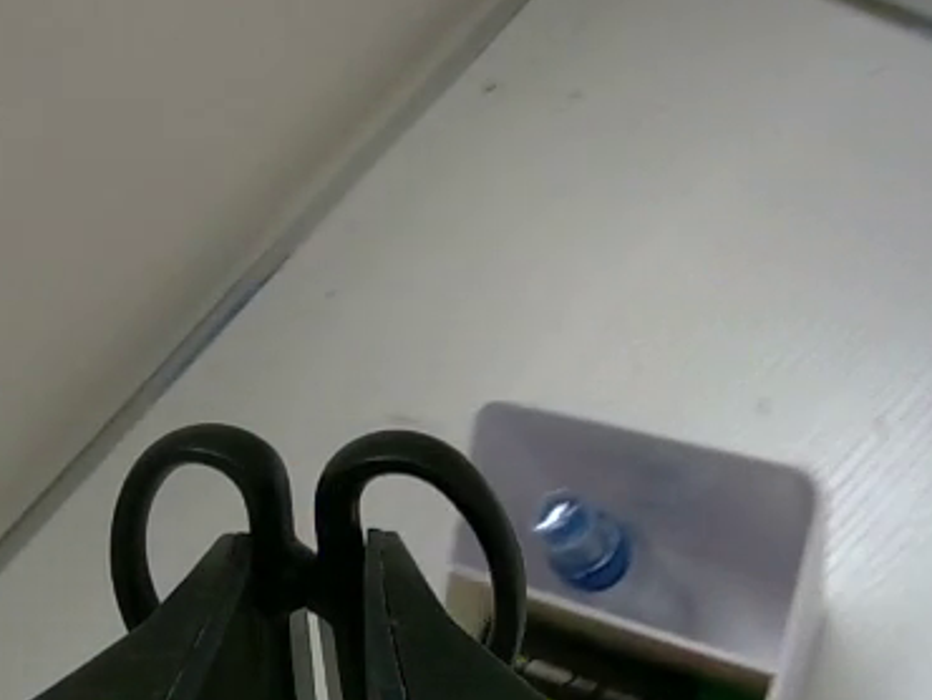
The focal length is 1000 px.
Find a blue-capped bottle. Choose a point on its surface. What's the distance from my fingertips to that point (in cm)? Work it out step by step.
Where the fingertips would meet: at (314, 556), depth ~ 14.9 cm
Blue-capped bottle: at (588, 545), depth ~ 26.7 cm
Forward = object depth - fingertip depth = 26.7 - 14.9 = 11.8 cm
Right of the fingertips ~ 6.9 cm
Down from the fingertips ~ 1.2 cm
Distance = sqrt(forward**2 + right**2 + down**2) = sqrt(11.8**2 + 6.9**2 + 1.2**2) = 13.7 cm
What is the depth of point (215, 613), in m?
0.11
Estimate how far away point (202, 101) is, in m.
0.46
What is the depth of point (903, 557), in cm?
34.4
